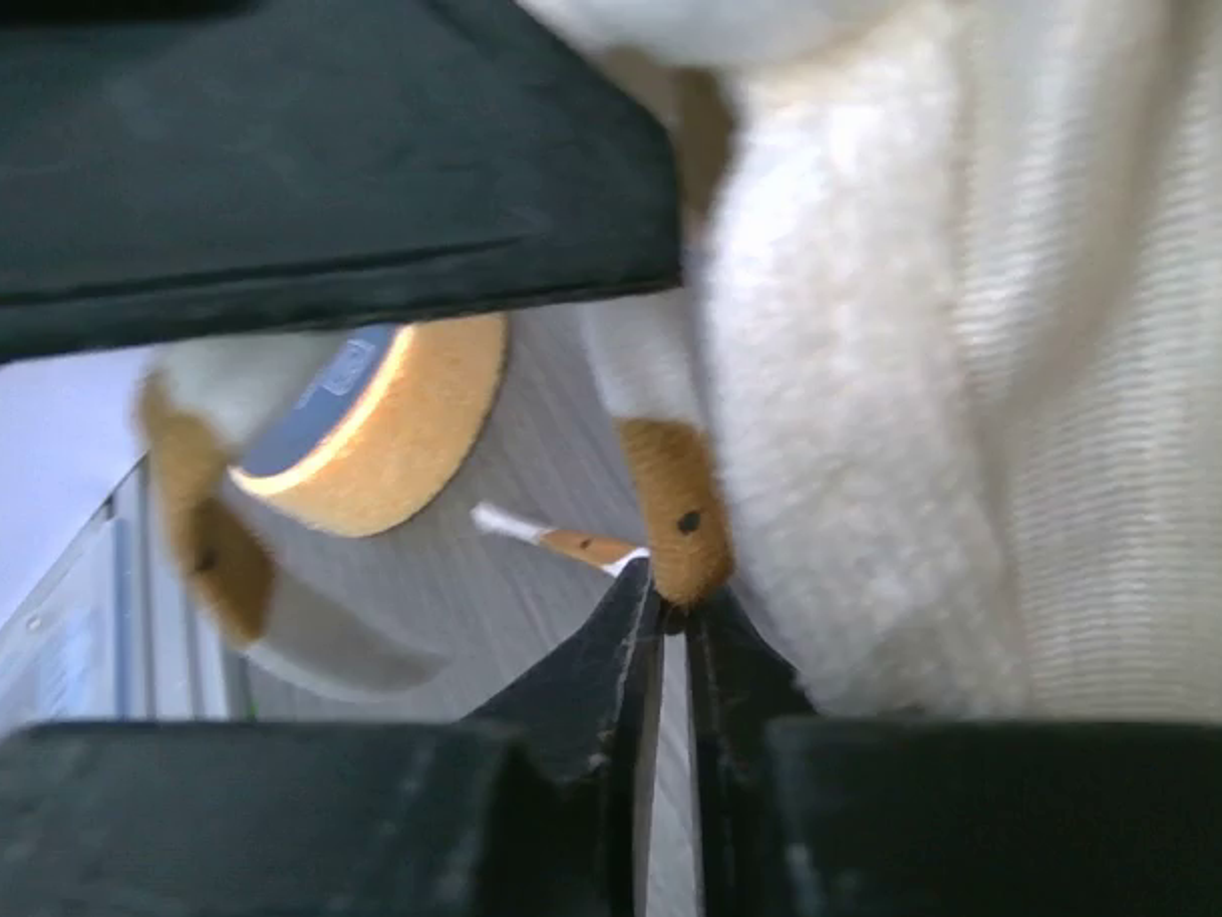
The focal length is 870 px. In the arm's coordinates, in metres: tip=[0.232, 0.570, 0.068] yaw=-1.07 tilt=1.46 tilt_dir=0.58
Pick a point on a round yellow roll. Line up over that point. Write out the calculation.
Round yellow roll: at (362, 452)
Going straight down, the gripper lands at: (807, 664)
Gap right in the picture ≈ -0.126 m
Gap up in the picture ≈ 0.082 m
Picture right, in the arm's axes = (cos(yaw), sin(yaw)) = (cos(-1.07), sin(-1.07)) = (0.480, -0.877)
Picture up, in the arm's axes = (-sin(yaw), cos(yaw)) = (0.877, 0.480)
Move = gap right × picture right + gap up × picture up = -0.126 × (0.480, -0.877) + 0.082 × (0.877, 0.480) = (0.011, 0.150) m
Goal = tip + move = (0.232, 0.570) + (0.011, 0.150) = (0.243, 0.720) m
Distance to move = √(0.011² + 0.150²) = 0.150 m
Lined up before the move (within 0.02 m)? 0.150 ≥ 0.02, so no
